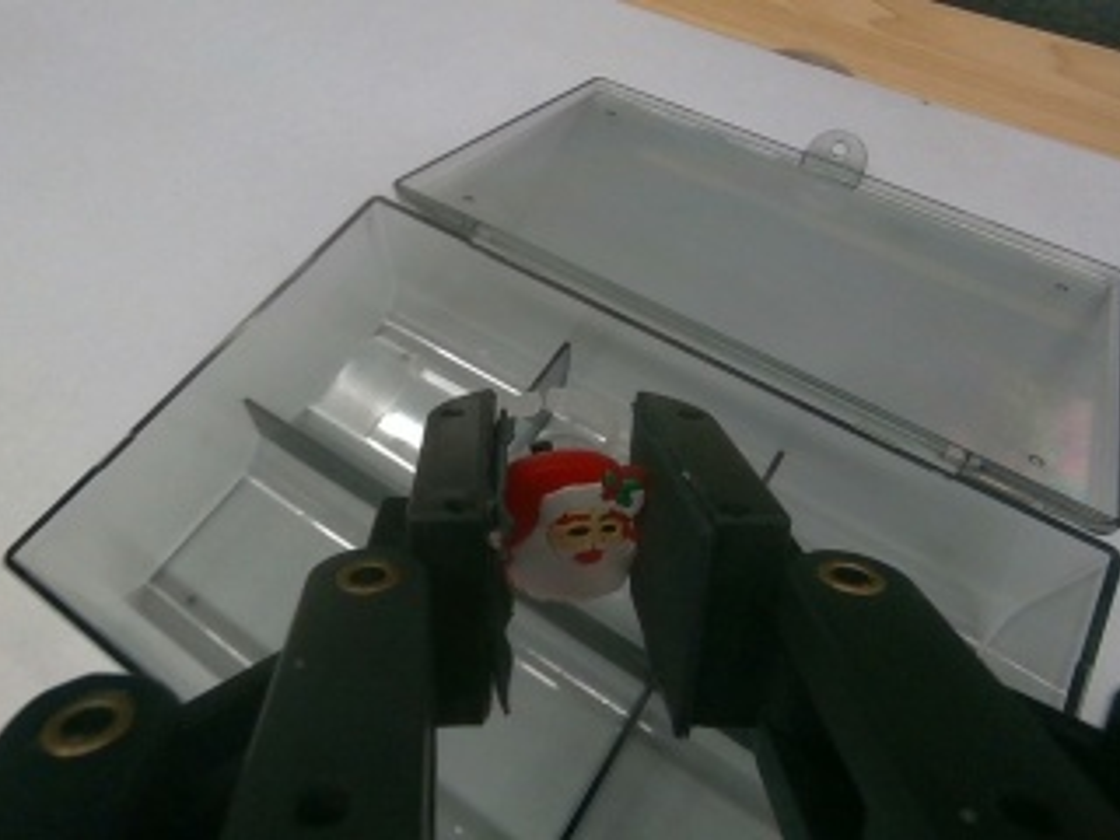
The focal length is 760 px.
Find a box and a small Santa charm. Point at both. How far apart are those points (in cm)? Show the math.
Box: pixel (628, 253), depth ≈ 24.4 cm
Small Santa charm: pixel (575, 495), depth ≈ 8.7 cm
Difference across the image ≈ 7.2 cm
Depth difference = 24.4 - 8.7 = 15.7 cm
Straight-line distance = sqrt(difference across the image^2 + depth difference^2) = sqrt(7.2^2 + 15.7^2) = 17.3 cm
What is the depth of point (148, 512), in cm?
18.2
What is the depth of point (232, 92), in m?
0.29
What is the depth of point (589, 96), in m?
0.28
